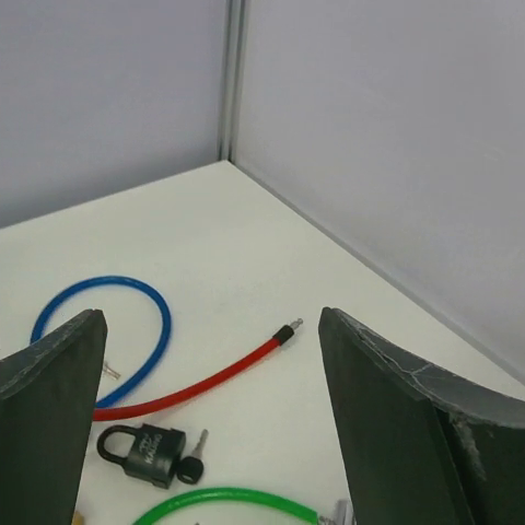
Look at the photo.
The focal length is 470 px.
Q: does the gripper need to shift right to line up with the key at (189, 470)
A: no
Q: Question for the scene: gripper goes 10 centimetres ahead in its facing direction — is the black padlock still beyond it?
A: no
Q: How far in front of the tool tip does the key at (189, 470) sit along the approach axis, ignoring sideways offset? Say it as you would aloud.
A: six centimetres
